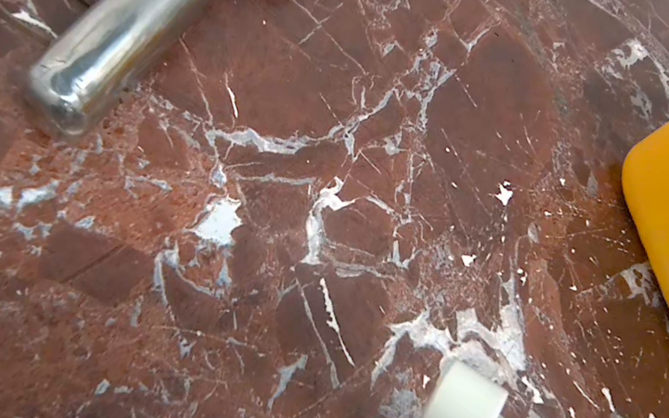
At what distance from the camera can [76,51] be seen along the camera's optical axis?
17.2 cm

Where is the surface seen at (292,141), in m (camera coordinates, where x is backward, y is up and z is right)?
(-0.237, 0.027, -0.019)

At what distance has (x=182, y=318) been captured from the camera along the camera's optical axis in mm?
185

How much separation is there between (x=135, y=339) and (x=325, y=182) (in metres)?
0.099

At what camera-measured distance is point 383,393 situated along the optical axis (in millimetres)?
213

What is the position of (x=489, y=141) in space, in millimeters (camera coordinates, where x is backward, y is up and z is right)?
(-305, 35, 82)

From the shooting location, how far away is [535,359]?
25.9cm

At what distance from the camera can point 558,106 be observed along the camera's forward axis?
355mm

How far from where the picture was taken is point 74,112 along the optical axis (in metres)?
0.171

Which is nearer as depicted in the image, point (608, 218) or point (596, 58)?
point (608, 218)

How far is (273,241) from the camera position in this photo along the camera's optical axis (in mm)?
214

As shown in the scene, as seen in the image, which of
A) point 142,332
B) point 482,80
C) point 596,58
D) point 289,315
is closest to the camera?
point 142,332

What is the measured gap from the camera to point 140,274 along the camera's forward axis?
0.184 metres

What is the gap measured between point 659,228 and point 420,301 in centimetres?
16.8

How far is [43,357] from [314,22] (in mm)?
185

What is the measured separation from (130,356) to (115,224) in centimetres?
4.1

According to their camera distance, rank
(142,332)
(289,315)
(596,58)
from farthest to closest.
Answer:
1. (596,58)
2. (289,315)
3. (142,332)

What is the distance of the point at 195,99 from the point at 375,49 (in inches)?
4.25

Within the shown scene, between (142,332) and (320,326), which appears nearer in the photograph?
(142,332)

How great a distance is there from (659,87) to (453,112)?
0.231 m

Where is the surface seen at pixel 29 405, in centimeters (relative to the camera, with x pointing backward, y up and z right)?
(-15.4, -5.1, -8.6)

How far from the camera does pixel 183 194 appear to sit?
20.2 centimetres
